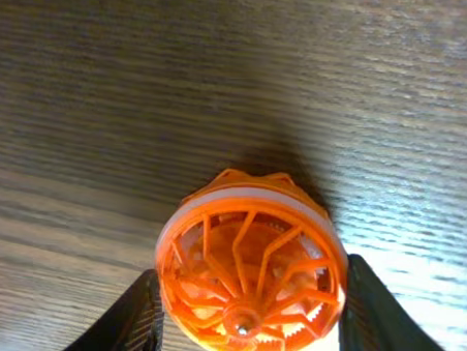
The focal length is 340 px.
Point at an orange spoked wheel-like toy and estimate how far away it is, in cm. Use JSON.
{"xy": [253, 263], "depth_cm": 8.3}
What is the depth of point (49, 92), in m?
0.10
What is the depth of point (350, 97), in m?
0.09
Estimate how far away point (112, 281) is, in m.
0.12
